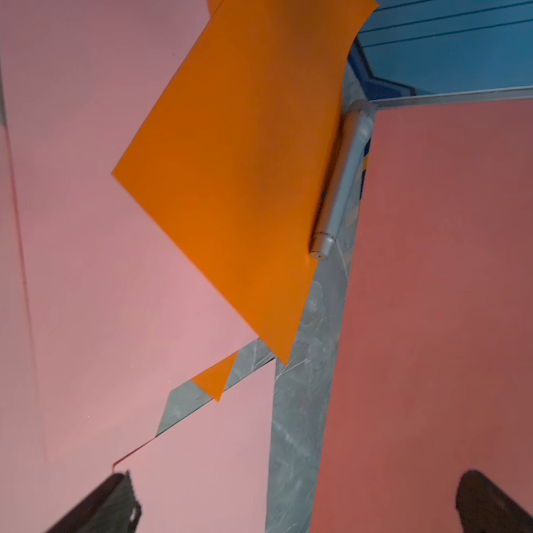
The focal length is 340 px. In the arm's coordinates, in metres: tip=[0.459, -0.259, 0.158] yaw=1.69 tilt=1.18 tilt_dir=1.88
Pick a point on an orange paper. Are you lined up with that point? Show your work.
Orange paper: at (223, 165)
Spot straight below the gripper: (3, 386)
Error right in the picture ≈ 0.164 m
Error up in the picture ≈ 0.093 m
Picture right, in the arm's axes = (cos(yaw), sin(yaw)) = (cos(1.69), sin(1.69)) = (-0.119, 0.993)
Picture up, in the arm's axes = (-sin(yaw), cos(yaw)) = (-0.993, -0.119)
Move = error right × picture right + error up × picture up = 0.164 × (-0.119, 0.993) + 0.093 × (-0.993, -0.119) = (-0.112, 0.152) m
New position = tip + move = (0.459, -0.259) + (-0.112, 0.152) = (0.347, -0.107) m
Length of the move = √((-0.112)² + 0.152²) = 0.189 m
Lined up (within 0.02 m)? 0.189 ≥ 0.02, so no
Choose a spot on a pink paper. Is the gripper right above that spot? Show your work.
Pink paper: at (199, 471)
Spot straight below the gripper: (3, 386)
Error right in the picture ≈ 0.113 m
Error up in the picture ≈ -0.135 m
Picture right, in the arm's axes = (cos(yaw), sin(yaw)) = (cos(1.69), sin(1.69)) = (-0.119, 0.993)
Picture up, in the arm's axes = (-sin(yaw), cos(yaw)) = (-0.993, -0.119)
Move = error right × picture right + error up × picture up = 0.113 × (-0.119, 0.993) + (-0.135) × (-0.993, -0.119) = (0.121, 0.128) m
New position = tip + move = (0.459, -0.259) + (0.121, 0.128) = (0.580, -0.131) m
Length of the move = √(0.121² + 0.128²) = 0.176 m
Lined up (within 0.02 m)? 0.176 ≥ 0.02, so no
